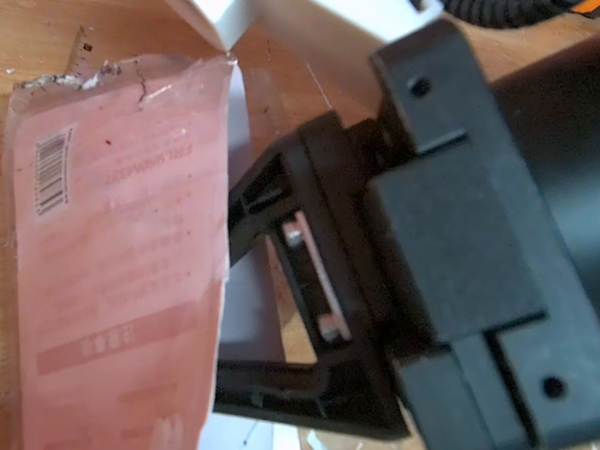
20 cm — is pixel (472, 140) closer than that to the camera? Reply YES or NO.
YES.

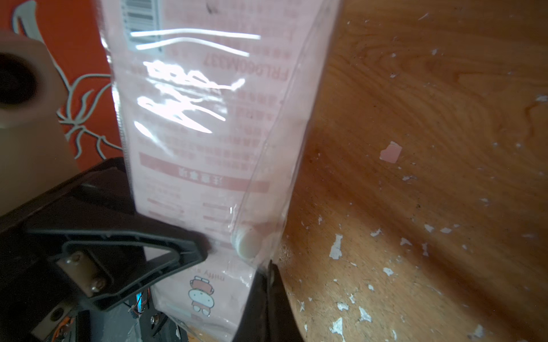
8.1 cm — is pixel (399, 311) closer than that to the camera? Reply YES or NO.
NO.

